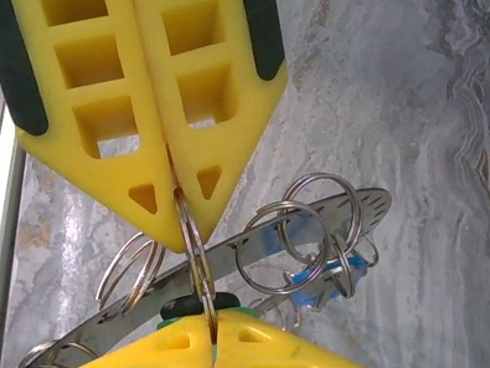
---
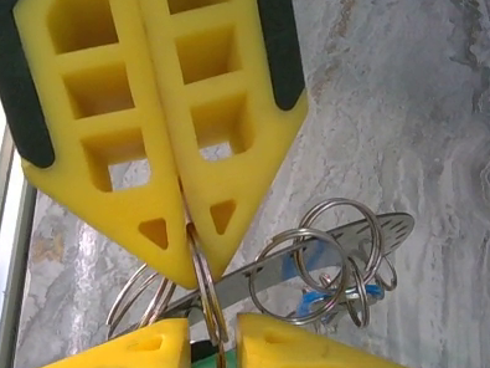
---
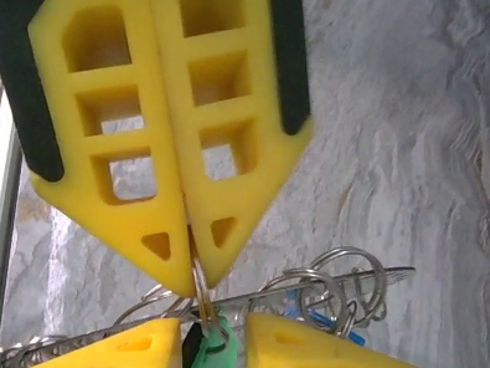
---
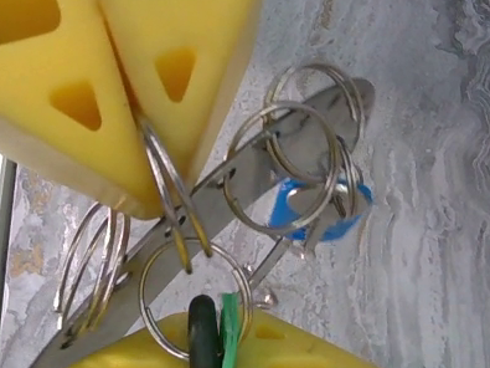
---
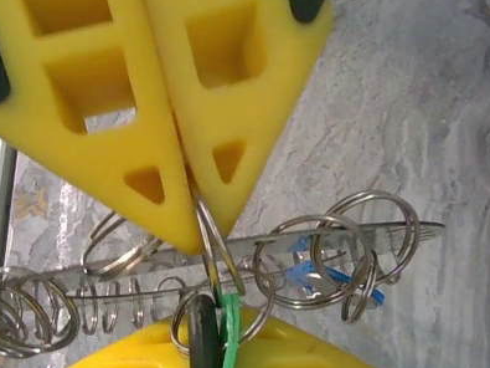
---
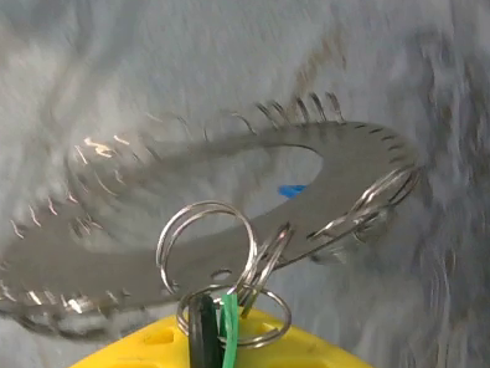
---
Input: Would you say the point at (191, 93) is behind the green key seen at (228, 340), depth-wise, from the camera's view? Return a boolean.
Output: true
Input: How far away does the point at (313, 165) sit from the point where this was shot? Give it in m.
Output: 0.246
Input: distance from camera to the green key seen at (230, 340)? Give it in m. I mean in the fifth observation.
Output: 0.073
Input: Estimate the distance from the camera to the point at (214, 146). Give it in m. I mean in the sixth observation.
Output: 0.238
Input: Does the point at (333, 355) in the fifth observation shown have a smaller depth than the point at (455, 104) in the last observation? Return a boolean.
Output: true
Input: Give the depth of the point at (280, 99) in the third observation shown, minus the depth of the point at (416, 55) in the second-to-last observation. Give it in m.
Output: -0.186
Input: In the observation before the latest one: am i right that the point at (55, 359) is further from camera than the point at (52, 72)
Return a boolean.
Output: true
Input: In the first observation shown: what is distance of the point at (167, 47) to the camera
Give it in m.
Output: 0.084
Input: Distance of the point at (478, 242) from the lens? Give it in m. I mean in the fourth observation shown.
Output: 0.244
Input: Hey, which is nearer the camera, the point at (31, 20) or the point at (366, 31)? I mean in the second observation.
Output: point at (31, 20)
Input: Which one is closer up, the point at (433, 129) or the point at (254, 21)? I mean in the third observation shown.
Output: point at (254, 21)
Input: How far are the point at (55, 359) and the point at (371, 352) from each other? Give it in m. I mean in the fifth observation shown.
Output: 0.142
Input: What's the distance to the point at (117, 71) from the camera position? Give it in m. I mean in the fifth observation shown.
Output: 0.067
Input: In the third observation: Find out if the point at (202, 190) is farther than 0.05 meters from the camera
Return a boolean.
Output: true
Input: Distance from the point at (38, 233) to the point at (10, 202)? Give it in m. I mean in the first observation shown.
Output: 0.027
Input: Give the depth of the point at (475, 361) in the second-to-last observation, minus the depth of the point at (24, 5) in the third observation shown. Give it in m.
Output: 0.154
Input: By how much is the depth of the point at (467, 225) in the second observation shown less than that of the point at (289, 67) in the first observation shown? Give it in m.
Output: 0.047
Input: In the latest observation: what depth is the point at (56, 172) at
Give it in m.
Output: 0.220
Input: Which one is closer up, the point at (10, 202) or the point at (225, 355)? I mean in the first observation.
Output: point at (225, 355)
